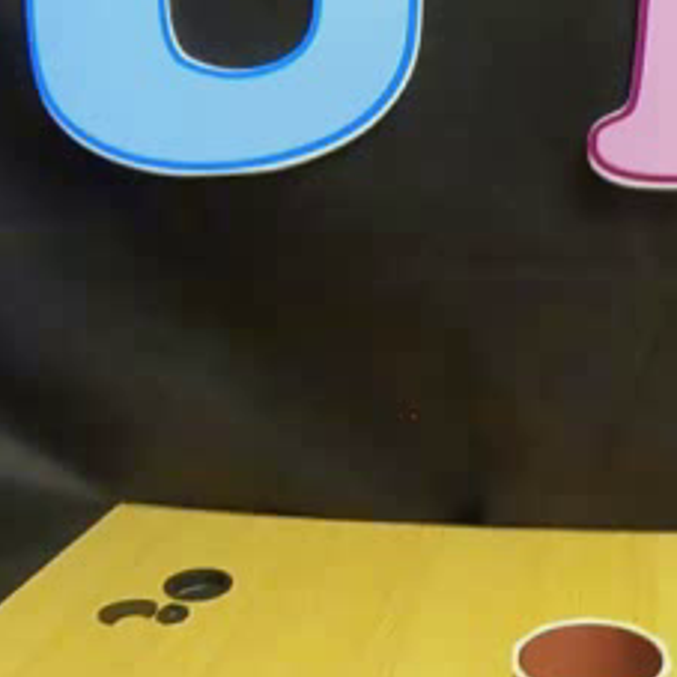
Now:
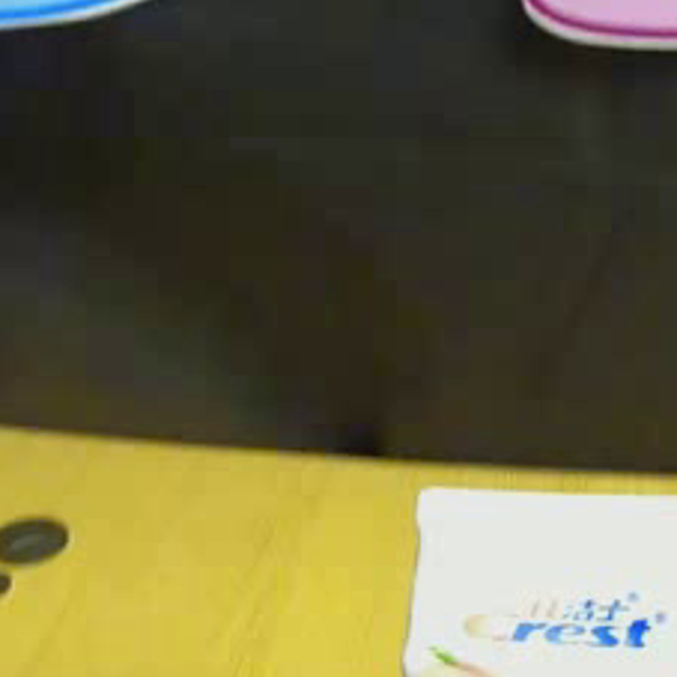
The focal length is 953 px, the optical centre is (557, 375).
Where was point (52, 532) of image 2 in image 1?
[216, 580]
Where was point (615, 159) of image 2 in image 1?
[660, 274]
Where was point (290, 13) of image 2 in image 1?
[415, 170]
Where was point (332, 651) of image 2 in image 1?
out of view
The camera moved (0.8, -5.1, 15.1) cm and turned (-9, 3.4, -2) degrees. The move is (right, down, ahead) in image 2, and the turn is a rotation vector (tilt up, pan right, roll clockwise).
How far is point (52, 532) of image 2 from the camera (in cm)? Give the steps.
In image 1: (216, 580)
Lens distortion: too large to triangulate
Depth by eye ≈ 51.3 cm
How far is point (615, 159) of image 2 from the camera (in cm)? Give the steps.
In image 1: (660, 274)
Lens distortion: too large to triangulate
Depth by eye ≈ 47.1 cm
